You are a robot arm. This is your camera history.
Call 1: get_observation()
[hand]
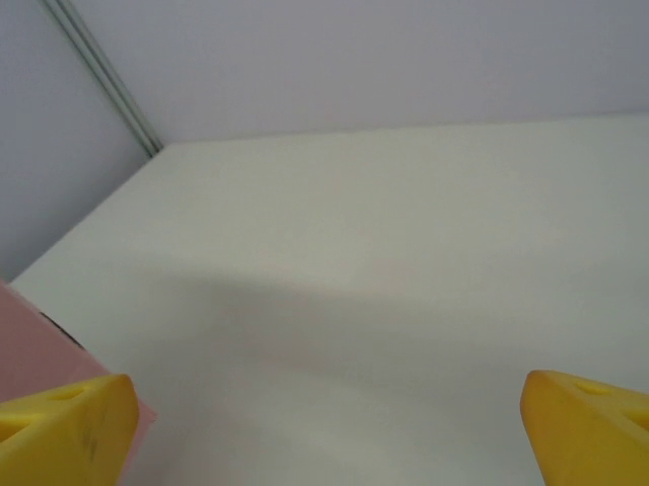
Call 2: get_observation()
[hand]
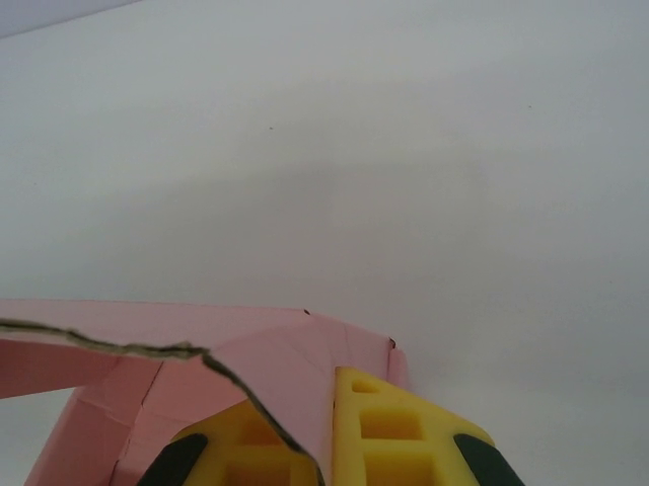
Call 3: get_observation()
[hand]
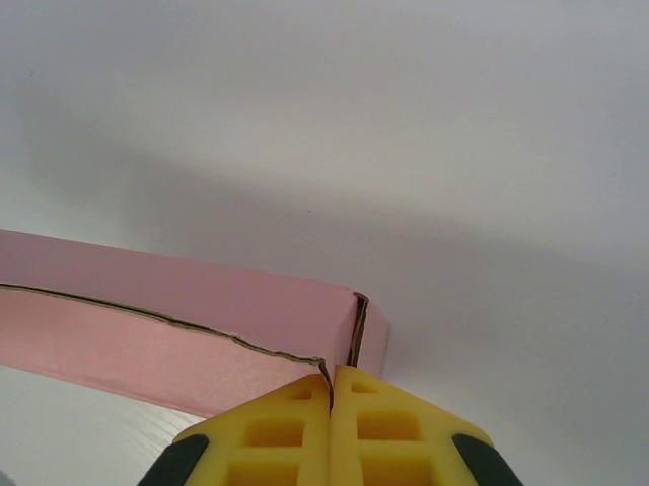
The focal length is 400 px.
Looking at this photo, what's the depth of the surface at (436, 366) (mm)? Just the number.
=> 193
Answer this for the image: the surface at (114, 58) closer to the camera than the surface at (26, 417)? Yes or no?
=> no
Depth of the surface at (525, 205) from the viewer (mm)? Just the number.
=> 203
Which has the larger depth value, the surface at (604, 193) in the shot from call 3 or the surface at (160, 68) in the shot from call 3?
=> surface at (160, 68) in the shot from call 3
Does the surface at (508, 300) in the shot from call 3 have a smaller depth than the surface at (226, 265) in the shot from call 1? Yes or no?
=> yes
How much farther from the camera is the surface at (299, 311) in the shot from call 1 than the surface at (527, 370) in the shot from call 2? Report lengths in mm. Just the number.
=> 231
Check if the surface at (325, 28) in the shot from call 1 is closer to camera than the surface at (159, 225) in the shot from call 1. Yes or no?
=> yes
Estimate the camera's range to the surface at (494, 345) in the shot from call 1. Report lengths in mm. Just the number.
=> 321
